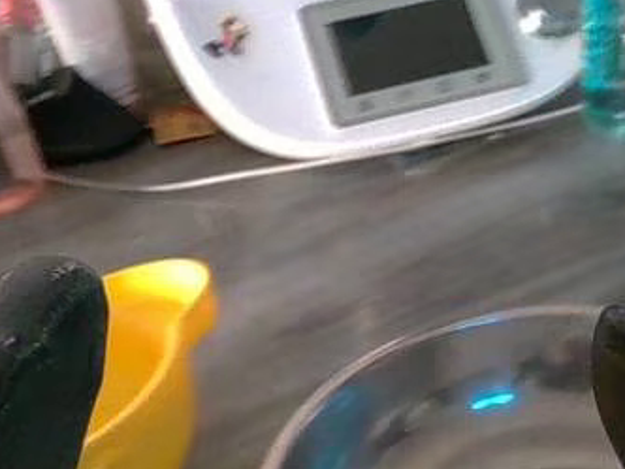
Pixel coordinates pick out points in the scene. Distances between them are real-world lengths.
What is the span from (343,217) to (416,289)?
0.304ft

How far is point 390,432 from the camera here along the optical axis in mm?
233

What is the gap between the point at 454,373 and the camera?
0.24 m

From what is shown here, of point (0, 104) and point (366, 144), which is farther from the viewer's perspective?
point (0, 104)

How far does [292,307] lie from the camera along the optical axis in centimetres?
33.9

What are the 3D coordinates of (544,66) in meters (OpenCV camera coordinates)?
(0.140, -0.101, 0.467)

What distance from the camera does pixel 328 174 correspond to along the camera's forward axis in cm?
47.6

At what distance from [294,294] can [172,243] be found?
0.10 m

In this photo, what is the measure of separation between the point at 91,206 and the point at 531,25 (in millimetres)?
302

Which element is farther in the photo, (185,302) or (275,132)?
(275,132)

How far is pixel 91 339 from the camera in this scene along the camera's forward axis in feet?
0.31

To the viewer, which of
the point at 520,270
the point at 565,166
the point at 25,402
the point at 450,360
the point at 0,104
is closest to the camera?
the point at 25,402

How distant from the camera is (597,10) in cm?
42.6

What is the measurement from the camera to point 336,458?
0.717ft

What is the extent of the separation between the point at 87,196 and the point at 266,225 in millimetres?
156

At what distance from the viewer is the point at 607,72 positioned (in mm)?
435

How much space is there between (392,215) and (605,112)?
145mm

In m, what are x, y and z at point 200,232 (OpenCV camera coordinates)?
(-0.064, -0.001, 0.432)

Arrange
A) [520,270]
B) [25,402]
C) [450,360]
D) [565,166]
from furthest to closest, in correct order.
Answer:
[565,166], [520,270], [450,360], [25,402]

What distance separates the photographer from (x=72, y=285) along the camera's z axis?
0.292ft

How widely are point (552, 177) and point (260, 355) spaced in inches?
7.93

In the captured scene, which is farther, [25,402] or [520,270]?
[520,270]

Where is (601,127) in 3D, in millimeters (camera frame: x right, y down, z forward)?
(169, -62, 451)
